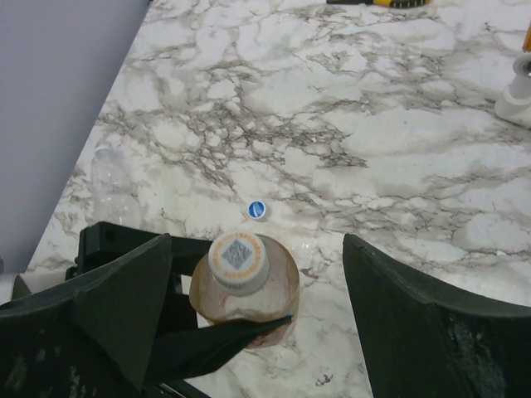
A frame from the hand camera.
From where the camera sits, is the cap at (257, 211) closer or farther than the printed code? farther
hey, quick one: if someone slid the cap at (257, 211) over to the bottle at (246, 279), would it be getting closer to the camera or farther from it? closer
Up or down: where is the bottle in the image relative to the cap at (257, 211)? down
